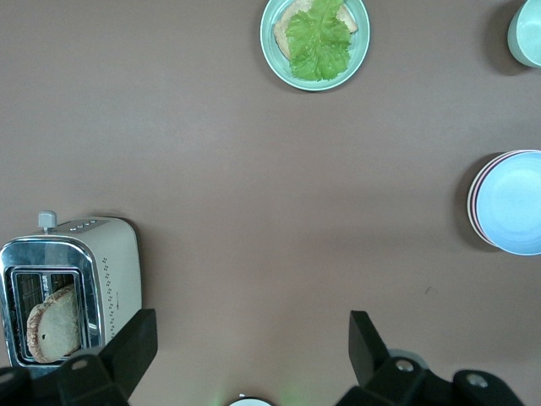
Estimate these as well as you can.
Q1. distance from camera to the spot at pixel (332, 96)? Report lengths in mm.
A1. 618 mm

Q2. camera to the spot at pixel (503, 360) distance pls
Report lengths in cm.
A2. 71.1 cm

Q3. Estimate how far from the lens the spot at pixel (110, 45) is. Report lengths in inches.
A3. 23.5 in

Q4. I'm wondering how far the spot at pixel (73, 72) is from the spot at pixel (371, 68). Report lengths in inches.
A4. 21.9 in

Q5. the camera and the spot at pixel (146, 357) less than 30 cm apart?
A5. yes

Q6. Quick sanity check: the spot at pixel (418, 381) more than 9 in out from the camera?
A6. no

